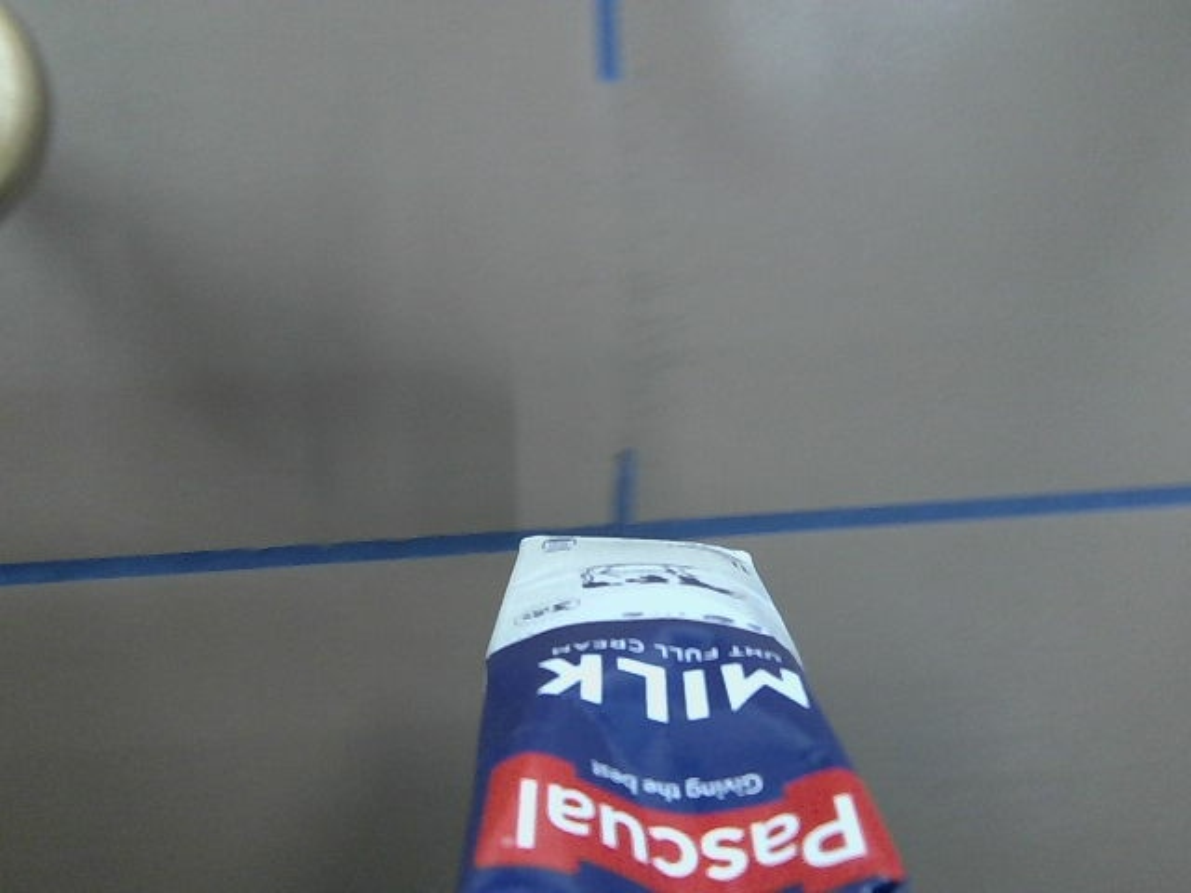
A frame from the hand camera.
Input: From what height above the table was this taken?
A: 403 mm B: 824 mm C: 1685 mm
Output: A
